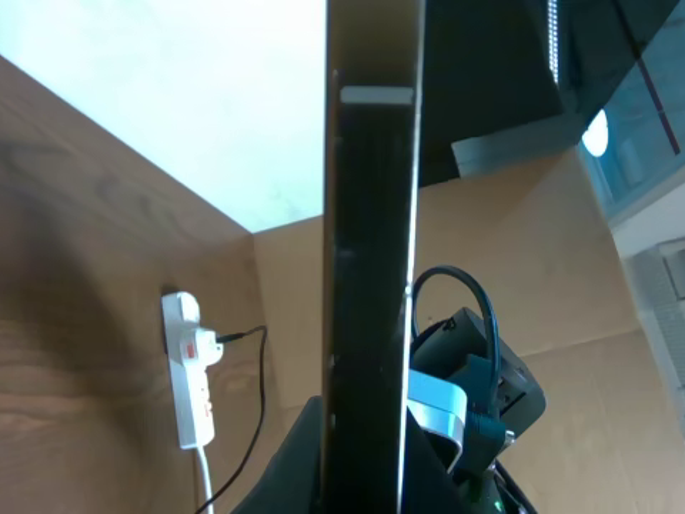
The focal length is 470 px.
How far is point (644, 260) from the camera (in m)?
3.102
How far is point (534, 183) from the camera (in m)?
0.987
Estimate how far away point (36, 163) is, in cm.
46.0
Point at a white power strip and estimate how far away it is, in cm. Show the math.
Location: (193, 347)
Edge pixels: (187, 293), (207, 443)
Size in the image = √((207 - 187)² + (443 - 293)²) = 151 px
Physical size ≈ 20.5 cm
Depth = focal length × physical size / size in the image = 470 × 20.5 / 151 = 63.8 cm
